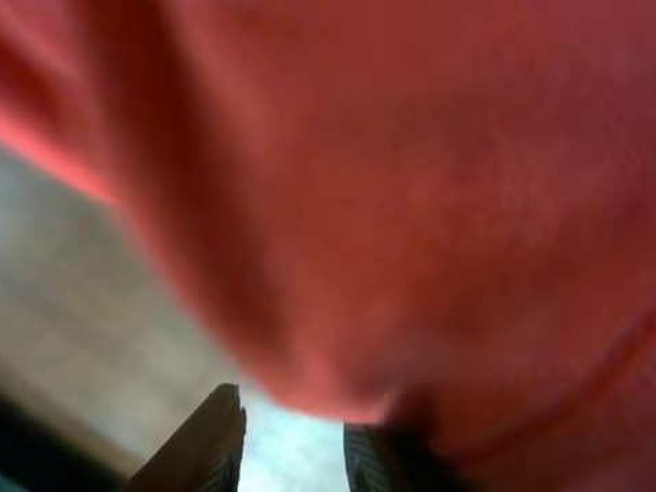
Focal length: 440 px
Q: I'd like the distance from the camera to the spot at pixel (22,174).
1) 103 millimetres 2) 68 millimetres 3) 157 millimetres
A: 1)
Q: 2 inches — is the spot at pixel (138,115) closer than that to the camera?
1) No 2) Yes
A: 1)
